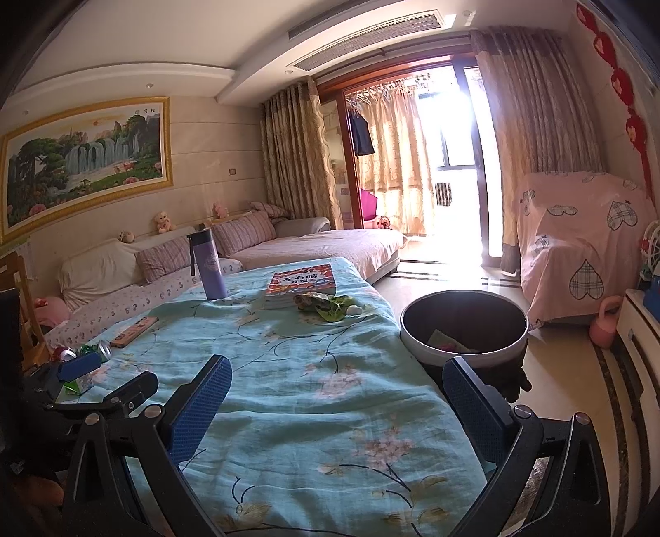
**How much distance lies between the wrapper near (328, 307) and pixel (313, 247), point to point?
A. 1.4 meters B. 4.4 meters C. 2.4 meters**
A. 1.4 meters

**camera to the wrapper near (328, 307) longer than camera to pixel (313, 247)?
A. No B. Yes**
A. No

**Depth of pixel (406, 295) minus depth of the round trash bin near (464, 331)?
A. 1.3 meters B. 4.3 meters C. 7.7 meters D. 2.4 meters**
A. 1.3 meters

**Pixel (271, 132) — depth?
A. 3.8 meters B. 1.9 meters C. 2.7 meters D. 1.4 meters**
C. 2.7 meters

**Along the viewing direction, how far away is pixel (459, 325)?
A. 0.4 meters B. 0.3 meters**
A. 0.4 meters

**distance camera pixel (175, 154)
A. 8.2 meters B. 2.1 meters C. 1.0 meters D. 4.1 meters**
B. 2.1 meters

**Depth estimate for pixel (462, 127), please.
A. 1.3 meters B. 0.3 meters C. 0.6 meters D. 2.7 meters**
D. 2.7 meters

